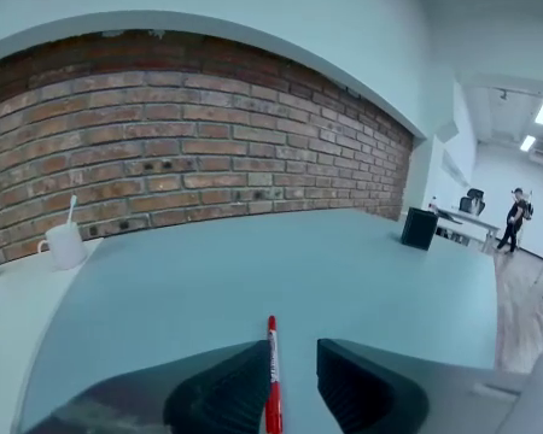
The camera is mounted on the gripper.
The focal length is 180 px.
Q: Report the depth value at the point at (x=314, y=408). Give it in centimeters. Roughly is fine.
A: about 10cm
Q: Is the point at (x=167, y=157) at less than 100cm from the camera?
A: yep
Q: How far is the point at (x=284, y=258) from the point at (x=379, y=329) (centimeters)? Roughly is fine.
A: about 24cm
